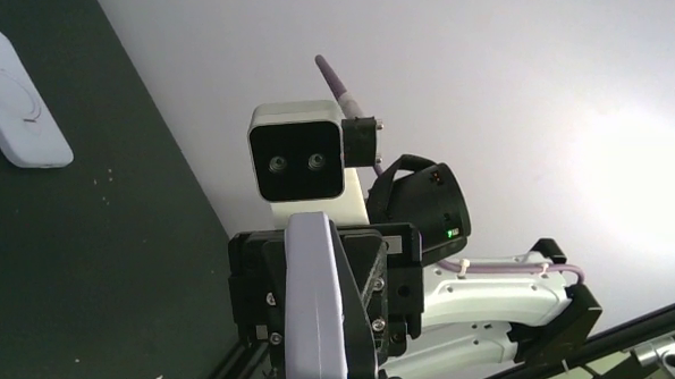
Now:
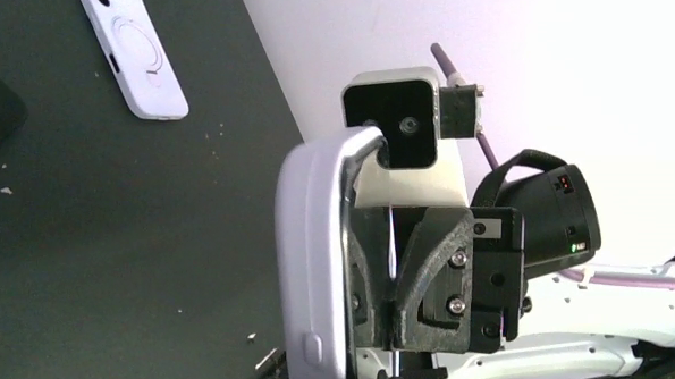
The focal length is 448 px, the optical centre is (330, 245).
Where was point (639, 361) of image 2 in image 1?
[515, 345]
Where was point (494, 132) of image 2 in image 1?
hidden
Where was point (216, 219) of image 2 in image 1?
[111, 264]
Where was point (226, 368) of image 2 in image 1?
out of view
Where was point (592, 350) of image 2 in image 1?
[476, 342]
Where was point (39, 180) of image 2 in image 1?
out of view
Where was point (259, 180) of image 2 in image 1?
[154, 223]
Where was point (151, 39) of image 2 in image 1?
[27, 87]
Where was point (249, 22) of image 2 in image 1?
[132, 69]
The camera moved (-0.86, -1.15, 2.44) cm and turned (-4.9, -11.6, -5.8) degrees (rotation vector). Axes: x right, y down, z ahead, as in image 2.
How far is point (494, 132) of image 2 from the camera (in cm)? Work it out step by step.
Match in image 1: hidden, so can't triangulate
Depth by eye ≈ 69.1 cm
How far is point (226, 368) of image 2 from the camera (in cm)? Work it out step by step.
Match in image 1: out of view, so can't triangulate
Depth by eye ≈ 41.7 cm
